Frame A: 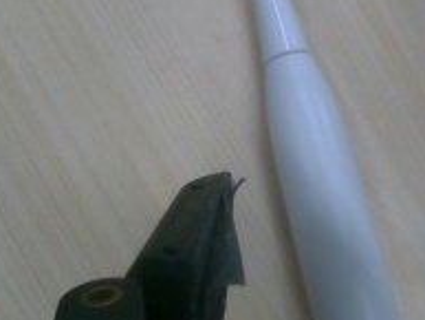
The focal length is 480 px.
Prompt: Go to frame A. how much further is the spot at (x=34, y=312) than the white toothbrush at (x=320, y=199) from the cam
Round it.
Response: 2cm.

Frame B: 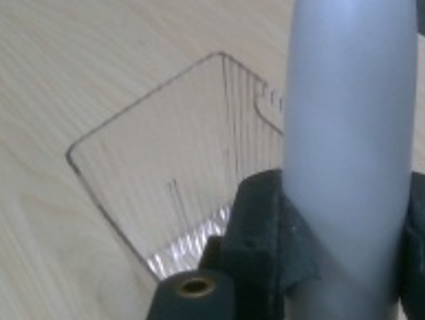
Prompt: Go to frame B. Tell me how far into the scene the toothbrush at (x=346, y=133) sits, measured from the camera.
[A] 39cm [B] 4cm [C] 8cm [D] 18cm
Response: [C] 8cm

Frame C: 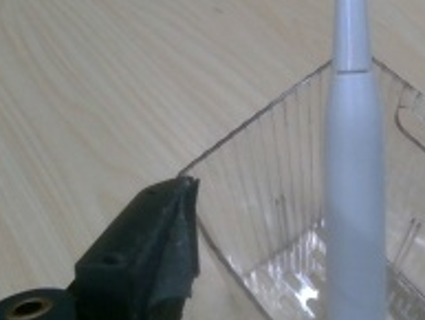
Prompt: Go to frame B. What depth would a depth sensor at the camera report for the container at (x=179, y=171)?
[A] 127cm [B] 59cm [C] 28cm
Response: [C] 28cm

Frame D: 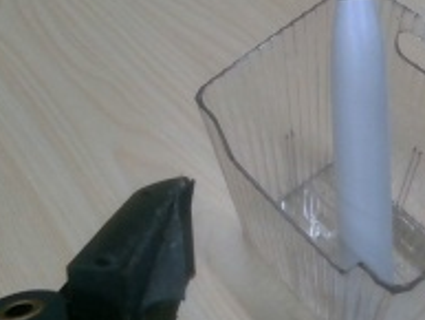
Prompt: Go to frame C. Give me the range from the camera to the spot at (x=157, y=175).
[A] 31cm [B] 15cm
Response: [A] 31cm

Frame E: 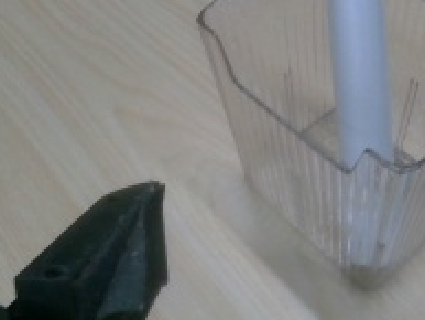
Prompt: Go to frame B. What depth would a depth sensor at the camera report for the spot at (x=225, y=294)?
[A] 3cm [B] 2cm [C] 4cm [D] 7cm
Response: [D] 7cm

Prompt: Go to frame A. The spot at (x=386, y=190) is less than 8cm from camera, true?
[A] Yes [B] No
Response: [B] No

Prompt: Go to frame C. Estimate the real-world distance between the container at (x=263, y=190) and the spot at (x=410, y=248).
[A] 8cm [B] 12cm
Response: [A] 8cm

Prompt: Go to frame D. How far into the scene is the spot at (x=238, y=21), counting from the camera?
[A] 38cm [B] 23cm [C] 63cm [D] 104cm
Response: [A] 38cm

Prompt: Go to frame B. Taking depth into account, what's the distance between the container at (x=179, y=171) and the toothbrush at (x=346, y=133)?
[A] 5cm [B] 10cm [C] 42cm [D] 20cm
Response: [D] 20cm

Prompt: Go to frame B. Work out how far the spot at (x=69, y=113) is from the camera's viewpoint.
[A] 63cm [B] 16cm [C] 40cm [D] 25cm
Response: [C] 40cm

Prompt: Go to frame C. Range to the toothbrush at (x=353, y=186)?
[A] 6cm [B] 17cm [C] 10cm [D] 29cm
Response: [B] 17cm

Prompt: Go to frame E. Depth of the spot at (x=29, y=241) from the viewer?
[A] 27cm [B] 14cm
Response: [A] 27cm

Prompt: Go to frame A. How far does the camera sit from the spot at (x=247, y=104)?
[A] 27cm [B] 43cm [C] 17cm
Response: [C] 17cm

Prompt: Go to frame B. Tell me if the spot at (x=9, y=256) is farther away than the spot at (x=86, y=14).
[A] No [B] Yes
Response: [A] No

